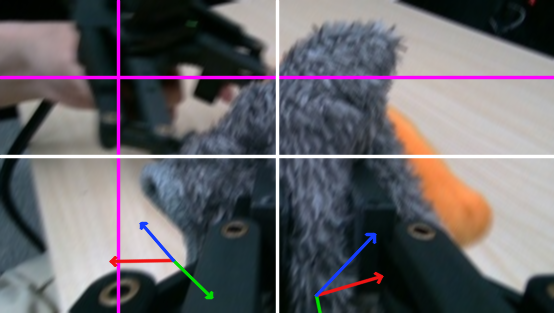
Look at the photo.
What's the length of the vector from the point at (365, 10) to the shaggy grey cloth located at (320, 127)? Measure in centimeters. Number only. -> 54.7
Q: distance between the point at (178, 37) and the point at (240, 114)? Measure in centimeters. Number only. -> 11.1
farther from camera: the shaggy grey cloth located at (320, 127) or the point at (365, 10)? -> point at (365, 10)
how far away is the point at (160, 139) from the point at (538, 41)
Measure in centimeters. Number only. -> 192.6
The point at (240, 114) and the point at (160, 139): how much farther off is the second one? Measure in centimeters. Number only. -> 5.0
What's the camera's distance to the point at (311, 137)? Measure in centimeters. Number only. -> 8.2
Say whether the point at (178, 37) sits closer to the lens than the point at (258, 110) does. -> No.
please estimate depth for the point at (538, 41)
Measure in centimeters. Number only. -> 147.5
